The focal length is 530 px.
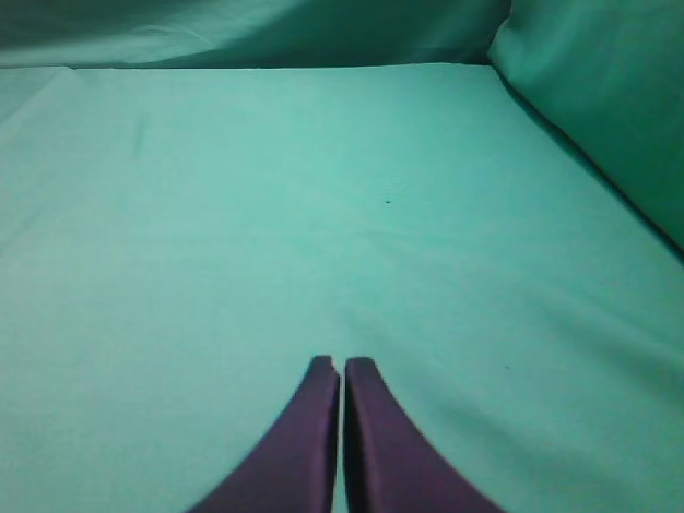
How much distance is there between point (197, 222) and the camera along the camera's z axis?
38.8 centimetres

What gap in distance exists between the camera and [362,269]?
1.152 feet

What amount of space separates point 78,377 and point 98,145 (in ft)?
0.882

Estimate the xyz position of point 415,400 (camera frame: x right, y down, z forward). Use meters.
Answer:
(0.037, 0.072, 0.274)

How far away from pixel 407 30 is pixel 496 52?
11.1 centimetres

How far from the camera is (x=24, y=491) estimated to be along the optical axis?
0.237 metres

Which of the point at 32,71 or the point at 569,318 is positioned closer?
the point at 569,318

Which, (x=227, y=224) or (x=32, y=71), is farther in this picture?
(x=32, y=71)

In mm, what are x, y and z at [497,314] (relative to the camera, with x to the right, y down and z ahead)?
(92, 34, 318)

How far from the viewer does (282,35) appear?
64.2 cm

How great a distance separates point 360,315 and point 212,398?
95 mm

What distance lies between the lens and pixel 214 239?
372mm

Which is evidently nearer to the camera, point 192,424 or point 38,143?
point 192,424

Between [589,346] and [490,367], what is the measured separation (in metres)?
0.059

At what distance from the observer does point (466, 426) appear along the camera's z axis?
0.861 ft

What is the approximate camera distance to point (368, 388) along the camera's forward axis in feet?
0.325

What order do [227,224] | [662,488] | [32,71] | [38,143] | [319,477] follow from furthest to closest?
[32,71], [38,143], [227,224], [662,488], [319,477]

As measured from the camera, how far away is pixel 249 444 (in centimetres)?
25.4

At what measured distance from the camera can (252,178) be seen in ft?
1.439

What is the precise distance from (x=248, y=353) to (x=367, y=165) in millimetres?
220

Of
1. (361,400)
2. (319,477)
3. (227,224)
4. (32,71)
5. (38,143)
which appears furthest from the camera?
(32,71)

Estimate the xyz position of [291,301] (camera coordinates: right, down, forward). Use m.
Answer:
(-0.031, 0.027, 0.325)

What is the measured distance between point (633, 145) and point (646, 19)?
0.276ft
